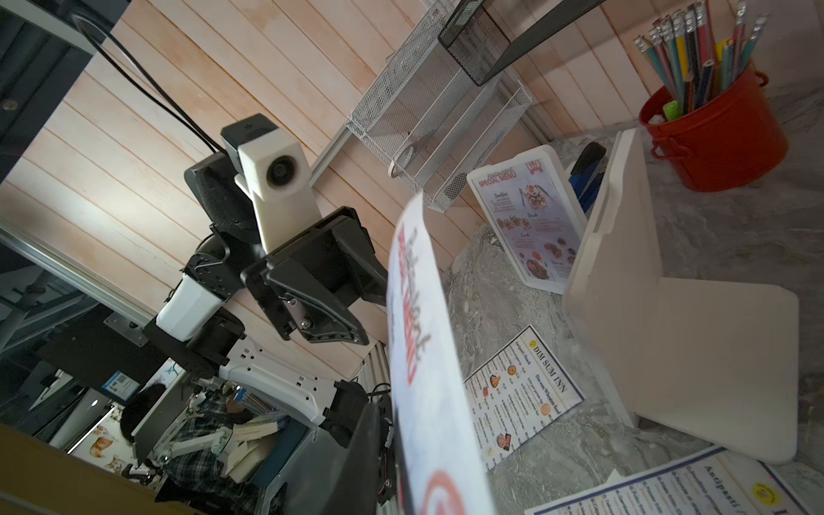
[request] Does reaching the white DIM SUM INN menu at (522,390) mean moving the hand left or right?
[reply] right
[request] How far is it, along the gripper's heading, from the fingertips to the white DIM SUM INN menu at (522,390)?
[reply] 227 mm
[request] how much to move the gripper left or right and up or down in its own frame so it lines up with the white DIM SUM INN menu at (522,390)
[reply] right: 180 mm; down: 260 mm
